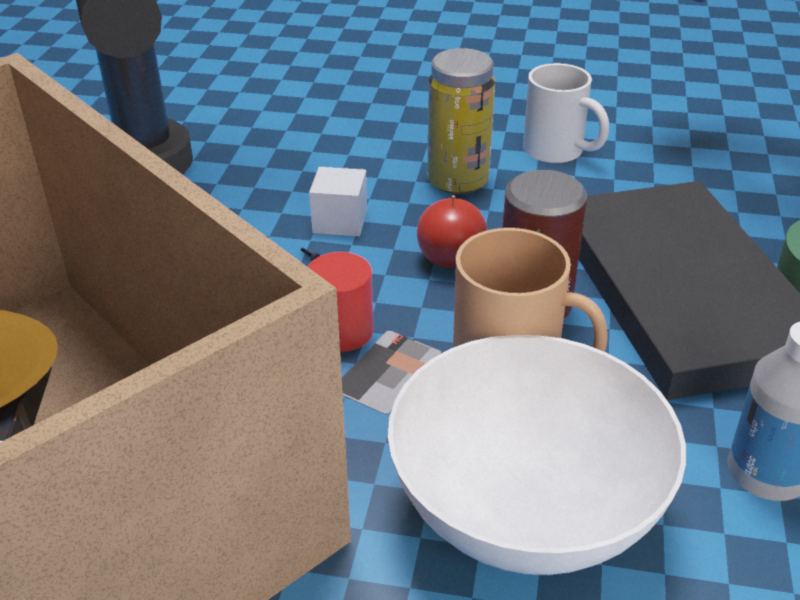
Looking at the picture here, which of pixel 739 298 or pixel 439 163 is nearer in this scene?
pixel 739 298

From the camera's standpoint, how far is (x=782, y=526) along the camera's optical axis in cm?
67.6

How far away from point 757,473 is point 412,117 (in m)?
0.608

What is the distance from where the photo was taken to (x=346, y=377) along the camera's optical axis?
79.4 cm

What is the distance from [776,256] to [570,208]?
269 mm

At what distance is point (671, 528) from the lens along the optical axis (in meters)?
0.676

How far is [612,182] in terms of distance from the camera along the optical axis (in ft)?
3.360

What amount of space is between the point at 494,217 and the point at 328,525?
430mm

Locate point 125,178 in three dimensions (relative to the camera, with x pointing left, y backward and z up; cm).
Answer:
(18.7, -66.6, 8.3)

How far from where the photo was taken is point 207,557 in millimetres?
568

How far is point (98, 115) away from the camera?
685 millimetres

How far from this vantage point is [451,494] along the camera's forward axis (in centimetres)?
69.0

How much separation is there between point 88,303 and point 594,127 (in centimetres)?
59.2

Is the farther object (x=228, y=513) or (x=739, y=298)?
(x=739, y=298)

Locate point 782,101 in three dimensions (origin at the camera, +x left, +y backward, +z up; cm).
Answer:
(-45.5, -116.2, 23.6)

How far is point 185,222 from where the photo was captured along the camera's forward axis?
2.029ft

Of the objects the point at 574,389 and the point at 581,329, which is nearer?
the point at 574,389
